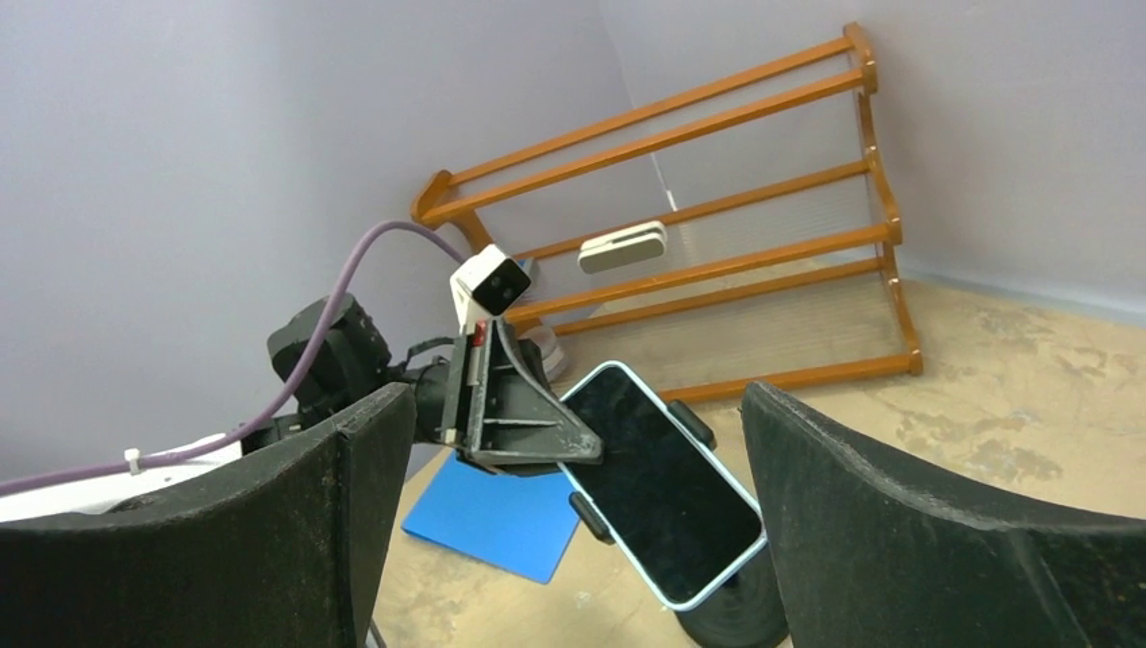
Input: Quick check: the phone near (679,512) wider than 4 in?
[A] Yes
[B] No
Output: [B] No
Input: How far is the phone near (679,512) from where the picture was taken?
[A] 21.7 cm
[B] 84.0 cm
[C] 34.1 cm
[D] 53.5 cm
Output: [C] 34.1 cm
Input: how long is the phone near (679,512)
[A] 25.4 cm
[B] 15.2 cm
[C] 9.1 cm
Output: [B] 15.2 cm
